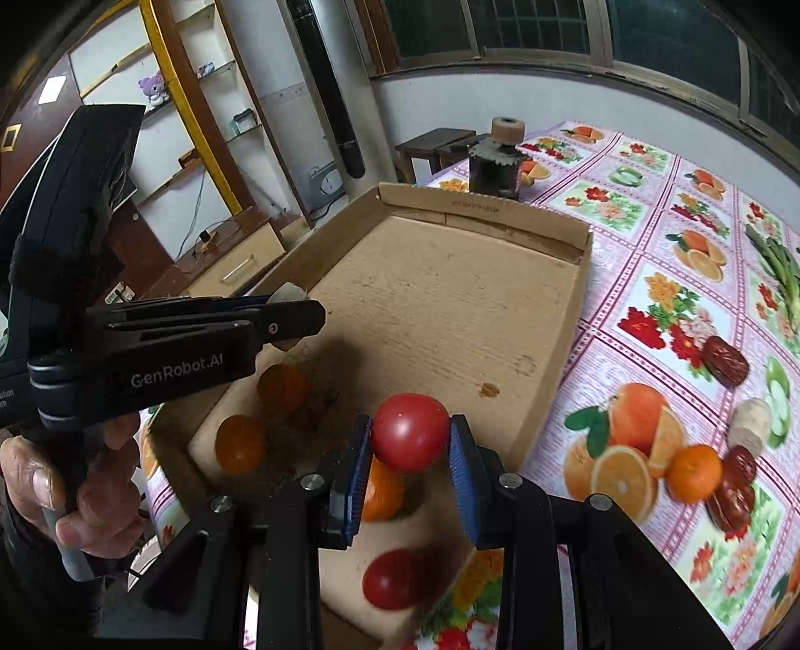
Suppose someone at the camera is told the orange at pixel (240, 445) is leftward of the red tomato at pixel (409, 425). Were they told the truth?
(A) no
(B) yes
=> (B) yes
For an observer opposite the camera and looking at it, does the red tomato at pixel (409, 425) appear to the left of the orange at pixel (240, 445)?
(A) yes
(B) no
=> (A) yes
